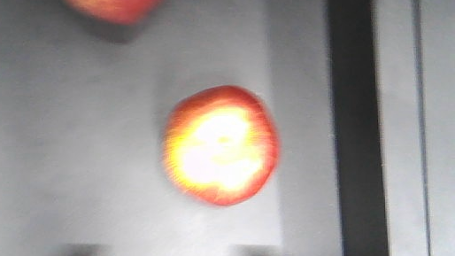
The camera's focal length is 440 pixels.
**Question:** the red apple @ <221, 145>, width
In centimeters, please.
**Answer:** Around 6.9 cm, I'd say.

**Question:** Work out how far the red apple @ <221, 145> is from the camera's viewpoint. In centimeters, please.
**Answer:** 26.0 cm, roughly.

